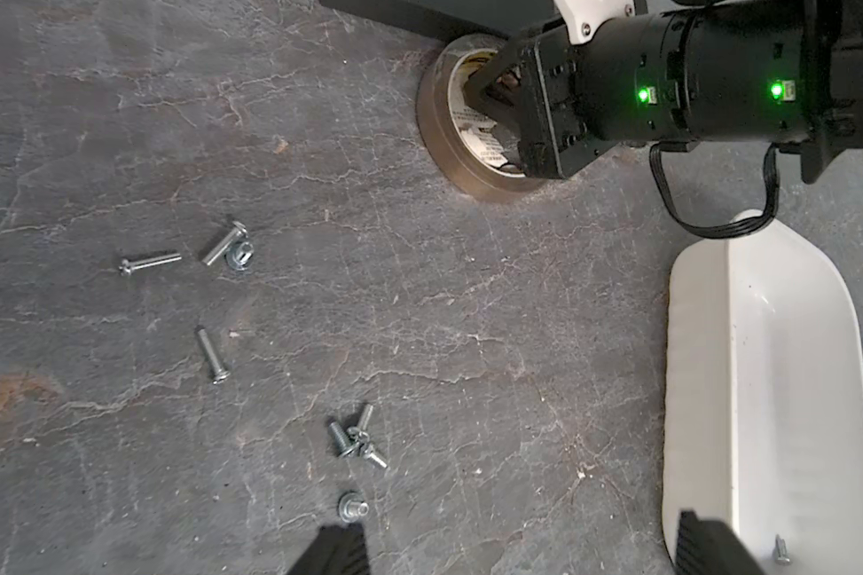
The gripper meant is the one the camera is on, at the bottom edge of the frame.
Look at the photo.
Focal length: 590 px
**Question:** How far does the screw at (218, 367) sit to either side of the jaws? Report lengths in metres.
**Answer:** left 0.13 m

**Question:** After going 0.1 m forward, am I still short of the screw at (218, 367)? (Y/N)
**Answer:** Y

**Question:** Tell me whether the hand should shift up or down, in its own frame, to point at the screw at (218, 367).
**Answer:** down

